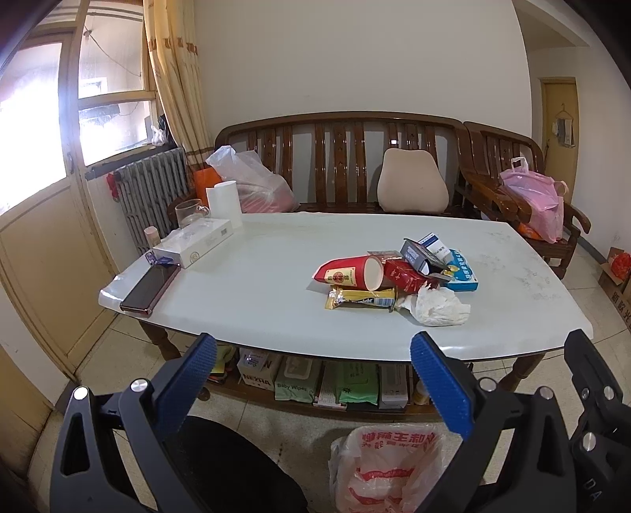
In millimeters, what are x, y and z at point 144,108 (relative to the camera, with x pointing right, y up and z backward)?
(-1277, 1197, -1216)

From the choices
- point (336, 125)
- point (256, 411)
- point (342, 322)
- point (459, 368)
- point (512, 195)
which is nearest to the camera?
point (459, 368)

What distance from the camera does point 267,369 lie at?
1.802 feet

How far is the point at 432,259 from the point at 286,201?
1016mm

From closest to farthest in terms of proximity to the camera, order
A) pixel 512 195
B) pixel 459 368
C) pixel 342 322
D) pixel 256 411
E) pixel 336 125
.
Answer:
pixel 459 368
pixel 342 322
pixel 256 411
pixel 512 195
pixel 336 125

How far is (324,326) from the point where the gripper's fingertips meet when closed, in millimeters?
206

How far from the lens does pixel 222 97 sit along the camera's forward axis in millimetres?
1323

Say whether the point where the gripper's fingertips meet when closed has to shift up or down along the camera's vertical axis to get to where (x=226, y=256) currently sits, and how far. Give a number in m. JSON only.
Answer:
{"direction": "up", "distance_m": 0.056}

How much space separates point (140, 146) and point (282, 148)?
97.3 centimetres

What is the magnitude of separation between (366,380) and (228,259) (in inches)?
17.19

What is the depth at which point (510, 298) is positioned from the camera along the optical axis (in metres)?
0.318

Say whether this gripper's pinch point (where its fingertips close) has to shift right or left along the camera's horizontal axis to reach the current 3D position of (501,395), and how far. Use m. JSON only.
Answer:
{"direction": "right", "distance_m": 0.064}

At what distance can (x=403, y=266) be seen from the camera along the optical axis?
0.348 m

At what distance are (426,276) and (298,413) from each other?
2.070ft

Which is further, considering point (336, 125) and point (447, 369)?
point (336, 125)

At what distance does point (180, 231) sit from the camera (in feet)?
1.894

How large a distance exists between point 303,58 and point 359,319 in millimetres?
1612

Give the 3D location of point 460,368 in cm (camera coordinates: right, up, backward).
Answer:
(5.6, -3.9, -7.4)

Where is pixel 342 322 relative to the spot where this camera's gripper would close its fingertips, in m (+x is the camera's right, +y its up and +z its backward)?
(0.042, -0.046, -0.202)

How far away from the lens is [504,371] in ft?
2.174

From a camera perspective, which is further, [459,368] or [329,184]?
[329,184]

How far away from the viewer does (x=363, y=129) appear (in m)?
1.310

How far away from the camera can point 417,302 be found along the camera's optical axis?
305mm

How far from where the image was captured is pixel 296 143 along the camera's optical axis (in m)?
1.439

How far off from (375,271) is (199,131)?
4.959ft

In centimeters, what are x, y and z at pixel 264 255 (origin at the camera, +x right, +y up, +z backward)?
(-10.4, 2.2, -51.5)

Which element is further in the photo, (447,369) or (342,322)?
(342,322)
